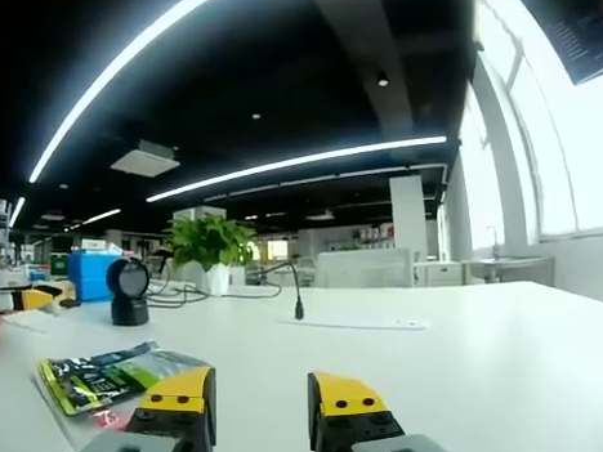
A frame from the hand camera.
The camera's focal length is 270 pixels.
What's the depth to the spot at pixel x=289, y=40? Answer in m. 2.122m
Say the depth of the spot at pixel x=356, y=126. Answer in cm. 364.9cm
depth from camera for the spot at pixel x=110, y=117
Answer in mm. 2694mm
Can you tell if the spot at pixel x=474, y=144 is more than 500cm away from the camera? No
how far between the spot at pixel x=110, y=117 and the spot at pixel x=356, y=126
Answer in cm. 334.6cm
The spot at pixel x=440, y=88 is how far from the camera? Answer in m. 2.708m
